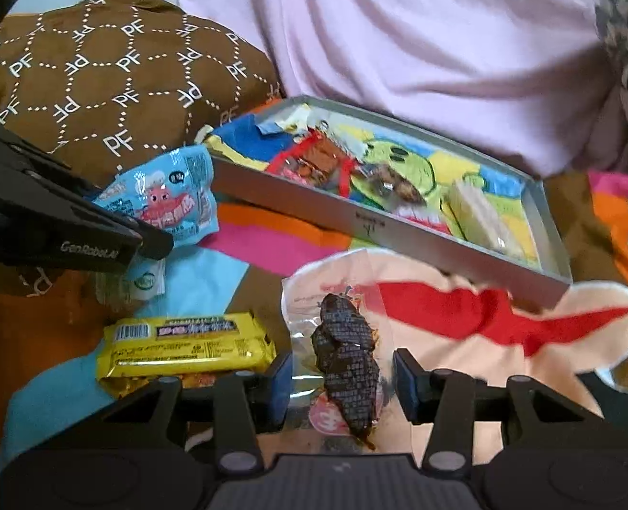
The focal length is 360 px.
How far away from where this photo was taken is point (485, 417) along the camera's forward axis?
0.265 ft

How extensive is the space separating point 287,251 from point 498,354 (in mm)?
179

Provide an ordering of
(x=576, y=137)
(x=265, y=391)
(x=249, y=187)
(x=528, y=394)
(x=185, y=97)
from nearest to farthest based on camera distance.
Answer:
(x=528, y=394), (x=265, y=391), (x=249, y=187), (x=185, y=97), (x=576, y=137)

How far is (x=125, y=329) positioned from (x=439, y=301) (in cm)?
22.6

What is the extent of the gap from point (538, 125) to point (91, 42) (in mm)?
658

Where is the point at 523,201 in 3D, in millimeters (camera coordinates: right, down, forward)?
(279, -76, 413)

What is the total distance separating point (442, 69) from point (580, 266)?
13.76 inches

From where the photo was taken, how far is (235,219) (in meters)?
0.30

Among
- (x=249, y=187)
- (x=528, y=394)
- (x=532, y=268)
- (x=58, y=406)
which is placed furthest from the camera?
(x=249, y=187)

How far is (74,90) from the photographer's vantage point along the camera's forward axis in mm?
301

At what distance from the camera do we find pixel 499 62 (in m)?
0.43

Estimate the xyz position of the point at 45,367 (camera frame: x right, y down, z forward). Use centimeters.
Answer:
(-15.0, 5.8, 14.7)

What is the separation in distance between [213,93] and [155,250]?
0.865ft

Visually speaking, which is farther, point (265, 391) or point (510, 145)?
point (510, 145)

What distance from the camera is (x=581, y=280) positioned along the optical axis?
0.27 m

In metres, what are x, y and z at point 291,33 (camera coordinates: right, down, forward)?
(-0.041, -0.347, 0.478)

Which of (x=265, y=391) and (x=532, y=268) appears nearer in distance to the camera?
(x=265, y=391)

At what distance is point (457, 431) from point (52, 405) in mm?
182

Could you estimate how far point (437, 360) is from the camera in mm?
226

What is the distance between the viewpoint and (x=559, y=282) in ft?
0.79

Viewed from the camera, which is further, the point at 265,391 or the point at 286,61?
the point at 286,61

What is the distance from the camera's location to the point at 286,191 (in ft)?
0.95

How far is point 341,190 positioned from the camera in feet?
1.07
